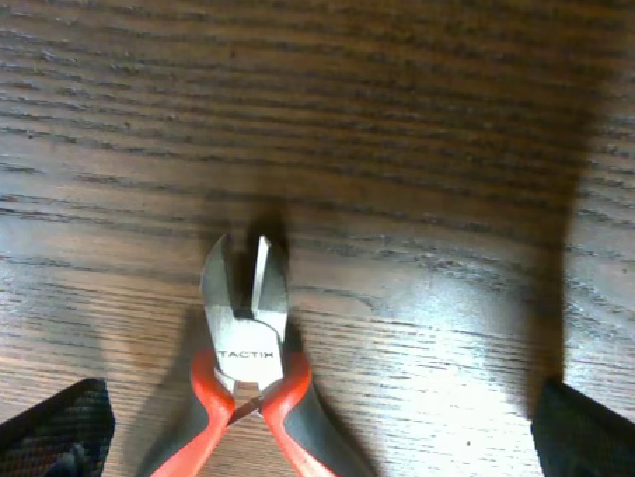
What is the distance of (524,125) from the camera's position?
2.77 inches

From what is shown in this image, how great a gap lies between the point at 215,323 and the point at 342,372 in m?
0.032

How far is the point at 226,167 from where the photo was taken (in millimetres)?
78

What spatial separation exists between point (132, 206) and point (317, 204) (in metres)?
0.034

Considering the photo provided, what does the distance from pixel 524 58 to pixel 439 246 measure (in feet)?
0.108

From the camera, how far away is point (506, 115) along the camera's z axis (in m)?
0.070

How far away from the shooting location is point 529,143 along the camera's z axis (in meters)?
0.072

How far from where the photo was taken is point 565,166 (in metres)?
0.073

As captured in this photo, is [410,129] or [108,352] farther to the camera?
[108,352]

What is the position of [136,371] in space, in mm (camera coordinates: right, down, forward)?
(-41, 30, 102)

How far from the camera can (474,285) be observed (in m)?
0.085

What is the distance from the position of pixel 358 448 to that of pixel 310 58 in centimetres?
8.8

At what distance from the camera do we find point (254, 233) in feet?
0.273

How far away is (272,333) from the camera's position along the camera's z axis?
3.19 inches

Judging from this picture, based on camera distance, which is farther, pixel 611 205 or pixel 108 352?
pixel 108 352

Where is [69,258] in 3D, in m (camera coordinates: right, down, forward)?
(-0.049, 0.004, 0.089)

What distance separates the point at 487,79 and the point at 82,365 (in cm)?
10.1

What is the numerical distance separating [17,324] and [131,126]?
5.6 centimetres

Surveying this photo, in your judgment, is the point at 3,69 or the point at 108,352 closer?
the point at 3,69

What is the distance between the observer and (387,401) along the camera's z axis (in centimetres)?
10.0

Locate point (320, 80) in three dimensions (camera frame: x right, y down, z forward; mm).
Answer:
(0, -24, 70)
